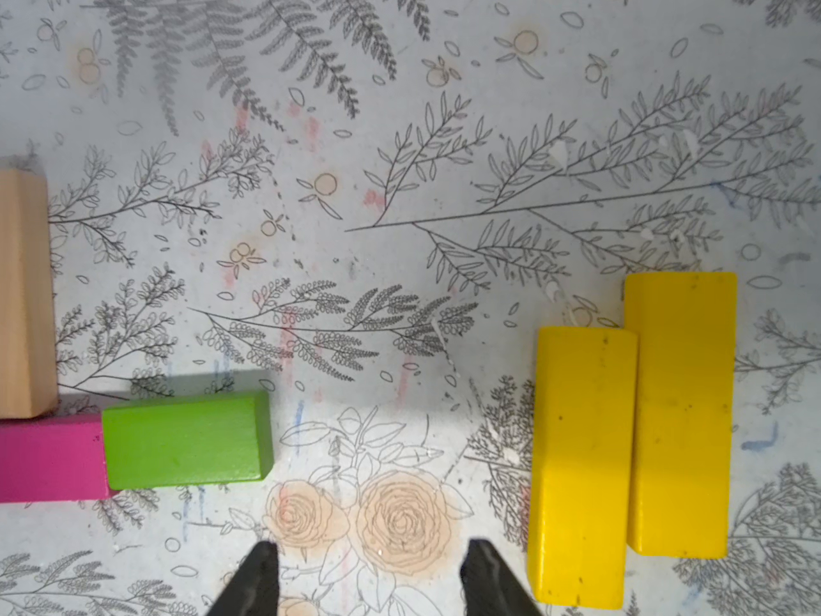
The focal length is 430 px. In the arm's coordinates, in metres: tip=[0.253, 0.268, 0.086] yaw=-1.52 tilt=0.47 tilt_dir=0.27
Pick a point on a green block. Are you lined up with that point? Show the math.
Green block: pixel (185, 439)
Spot straight below the gripper: (394, 457)
Error right in the image: about -0.078 m
Error up in the image: about 0.008 m
Image right, in the arm's axes = (cos(yaw), sin(yaw)) = (cos(-1.52), sin(-1.52)) = (0.051, -0.999)
Image up, in the arm's axes = (-sin(yaw), cos(yaw)) = (0.999, 0.051)
Move = error right * image right + error up * image up = -0.078 * (0.051, -0.999) + 0.008 * (0.999, 0.051) = (0.004, 0.078) m
New position = tip + move = (0.253, 0.268) + (0.004, 0.078) = (0.257, 0.346) m
Distance to move = sqrt(0.004^2 + 0.078^2) = 0.078 m
Lined up (within 0.02 m)? 0.078 >= 0.02, so no
